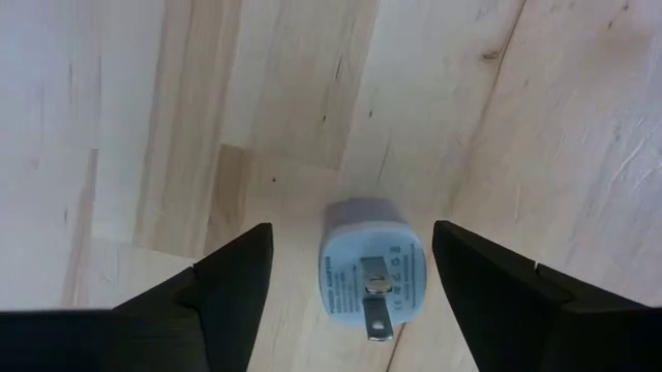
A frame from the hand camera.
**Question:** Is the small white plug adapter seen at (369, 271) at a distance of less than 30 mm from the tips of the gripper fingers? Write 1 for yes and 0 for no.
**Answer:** 1

